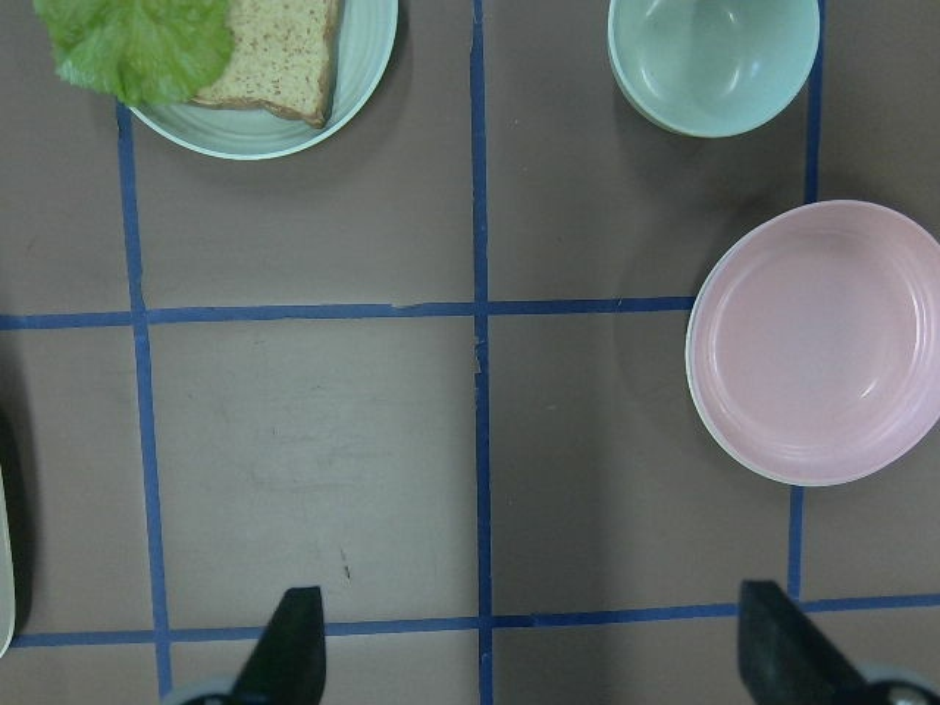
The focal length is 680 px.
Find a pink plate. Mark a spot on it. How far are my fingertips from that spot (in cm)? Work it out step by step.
Where the fingertips would meet: pixel (526, 599), depth: about 16.0 cm
Pink plate: pixel (814, 353), depth: about 50.3 cm
Forward = object depth - fingertip depth = 50.3 - 16.0 = 34.3 cm
Right of the fingertips: about 23.9 cm
Down from the fingertips: about -5.9 cm
Distance = sqrt(forward^2 + right^2 + down^2) = sqrt(34.3^2 + 23.9^2 + (-5.9)^2) = 42.2 cm
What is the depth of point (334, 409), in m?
0.495
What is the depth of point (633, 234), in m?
0.494
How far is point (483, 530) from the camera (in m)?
0.513
